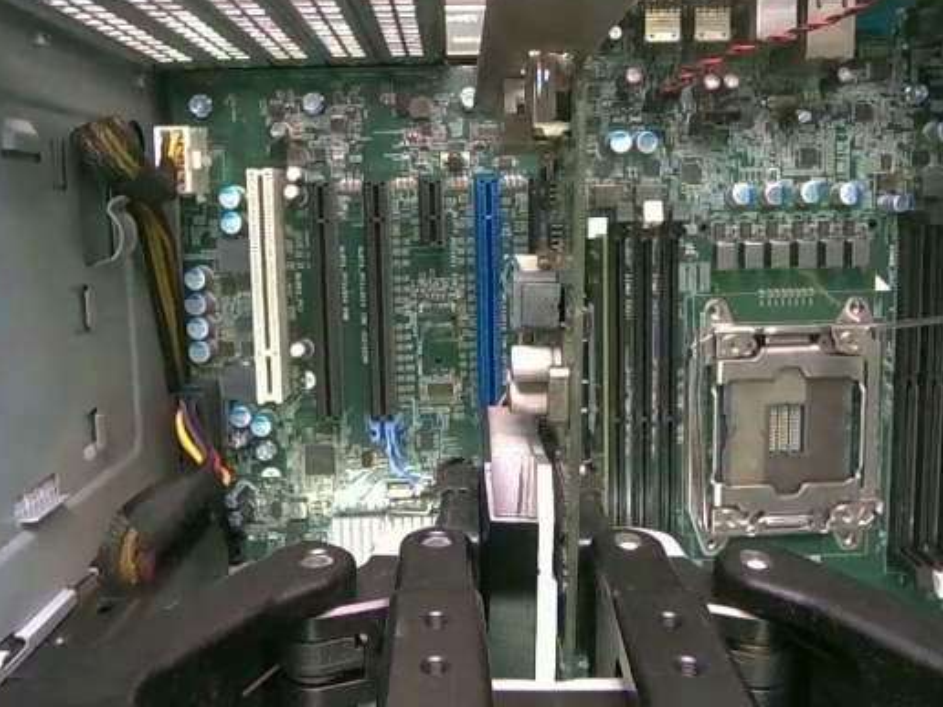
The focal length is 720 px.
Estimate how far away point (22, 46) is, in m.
0.185
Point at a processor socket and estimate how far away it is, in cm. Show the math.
Location: (783, 397)
Edges: (782, 326), (784, 535)
Span in pixels = sqrt((784 - 782)^2 + (535 - 326)^2) = 209 px
Physical span ≈ 8.3 cm
Distance = focal length * physical span / span in pixels = 720 * 8.3 / 209 = 28.6 cm
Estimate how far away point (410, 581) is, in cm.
9.5
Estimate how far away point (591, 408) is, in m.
0.275
